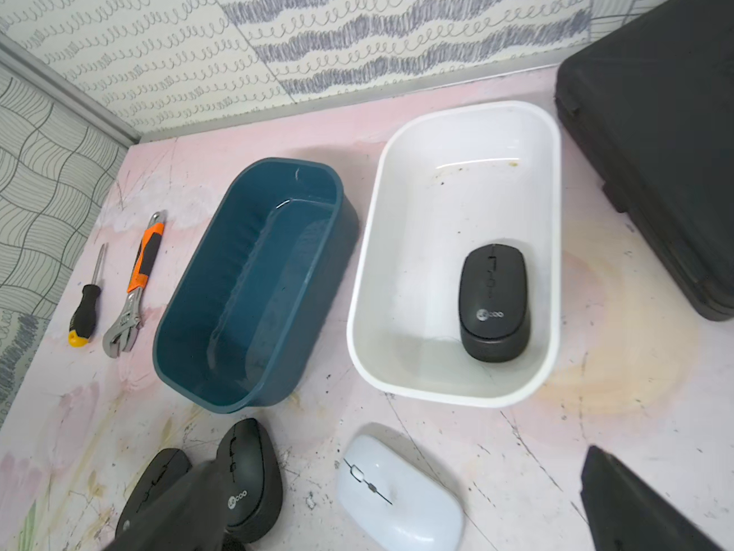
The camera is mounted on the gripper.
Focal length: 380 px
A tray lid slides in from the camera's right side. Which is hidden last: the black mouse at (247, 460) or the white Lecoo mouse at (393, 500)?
The black mouse.

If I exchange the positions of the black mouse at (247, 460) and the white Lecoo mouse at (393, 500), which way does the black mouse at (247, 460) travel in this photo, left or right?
Right.

